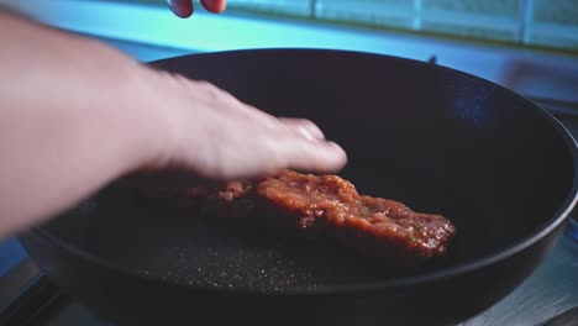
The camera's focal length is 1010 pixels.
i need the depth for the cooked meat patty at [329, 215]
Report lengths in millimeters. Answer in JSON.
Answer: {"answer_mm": 512}
